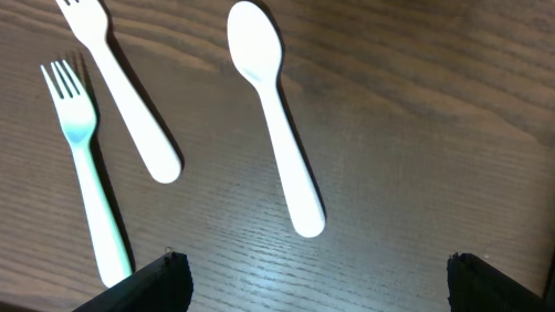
If x runs from the photo's left edge rightward, is the white spoon at x=254, y=43's x minus the white fork at x=77, y=2's x positive?

yes

If a caption for this image read 'the white fork at x=77, y=2 is on the right, the white spoon at x=254, y=43 is on the left', would the caption contain an error?

yes

